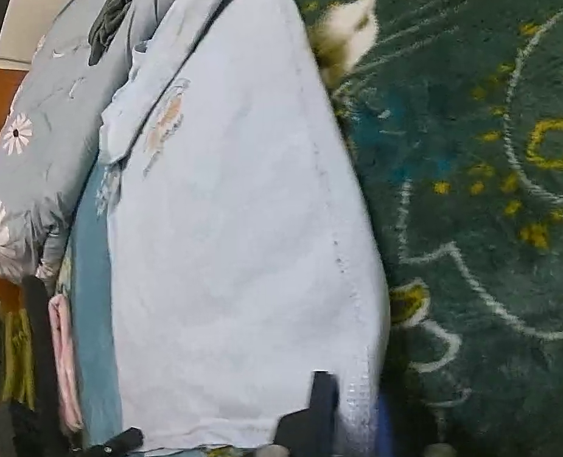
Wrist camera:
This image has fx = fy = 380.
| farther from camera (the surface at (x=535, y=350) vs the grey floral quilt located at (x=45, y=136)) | the grey floral quilt located at (x=45, y=136) |
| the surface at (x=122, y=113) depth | 454 mm |
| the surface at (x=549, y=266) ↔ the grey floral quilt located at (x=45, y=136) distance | 1206 mm |
